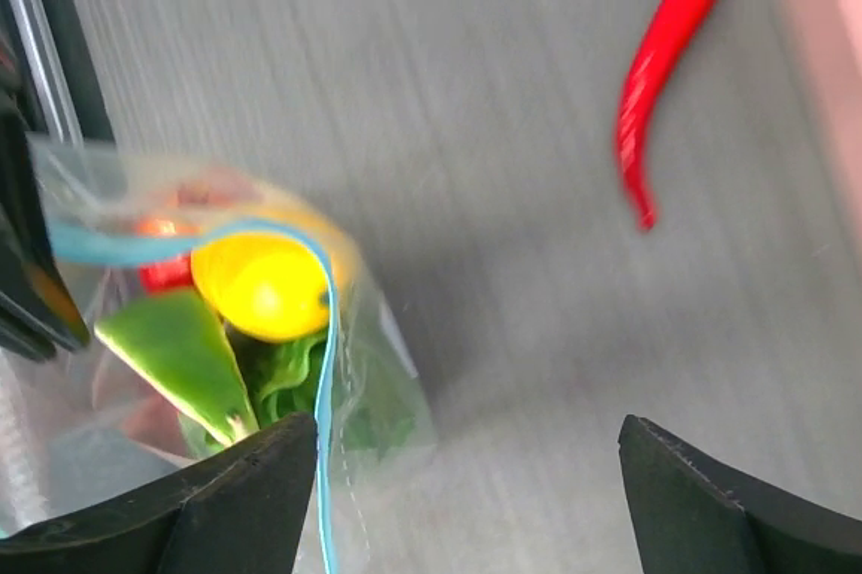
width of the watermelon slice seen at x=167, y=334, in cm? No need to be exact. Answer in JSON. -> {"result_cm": 4}
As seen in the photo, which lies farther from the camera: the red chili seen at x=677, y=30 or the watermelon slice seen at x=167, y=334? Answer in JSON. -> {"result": "red chili"}
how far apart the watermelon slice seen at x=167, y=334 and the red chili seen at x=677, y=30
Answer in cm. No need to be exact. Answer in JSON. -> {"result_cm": 33}
